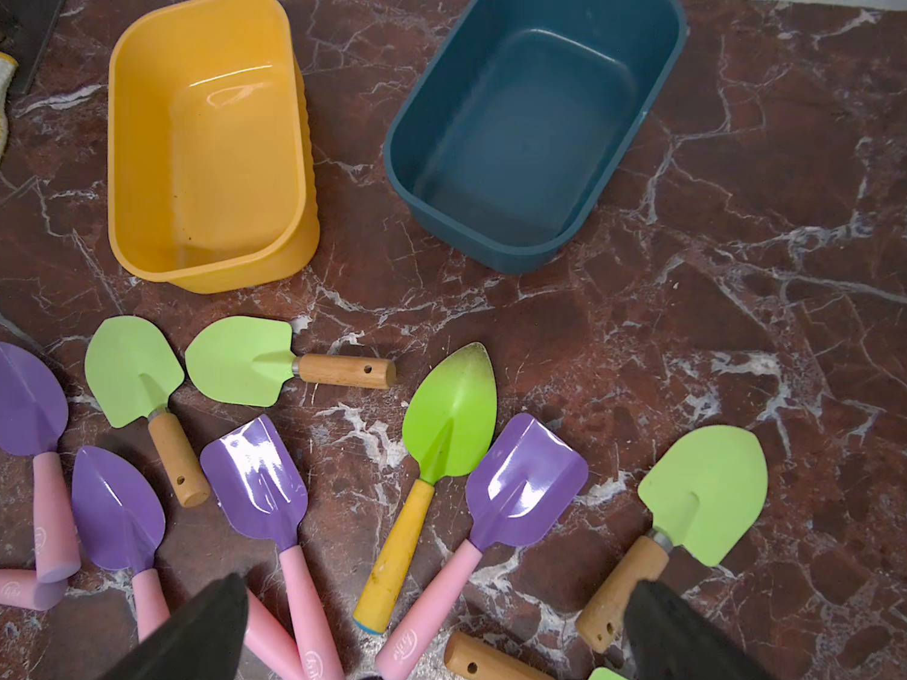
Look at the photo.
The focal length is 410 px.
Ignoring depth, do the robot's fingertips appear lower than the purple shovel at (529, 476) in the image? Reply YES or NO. YES
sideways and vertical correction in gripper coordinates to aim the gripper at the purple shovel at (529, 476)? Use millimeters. Right by 71 mm / down by 124 mm
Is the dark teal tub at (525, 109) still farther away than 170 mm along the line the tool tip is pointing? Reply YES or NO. YES
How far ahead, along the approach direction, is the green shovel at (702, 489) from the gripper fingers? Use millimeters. 178 mm
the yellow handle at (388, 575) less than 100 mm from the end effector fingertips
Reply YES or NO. NO
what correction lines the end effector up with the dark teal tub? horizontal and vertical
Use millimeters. Right by 83 mm / up by 117 mm
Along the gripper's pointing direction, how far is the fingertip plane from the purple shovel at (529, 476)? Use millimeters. 183 mm
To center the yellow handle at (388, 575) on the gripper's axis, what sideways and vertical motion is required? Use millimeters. Left by 34 mm / down by 168 mm
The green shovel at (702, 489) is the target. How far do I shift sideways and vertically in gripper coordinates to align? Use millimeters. Right by 203 mm / down by 130 mm
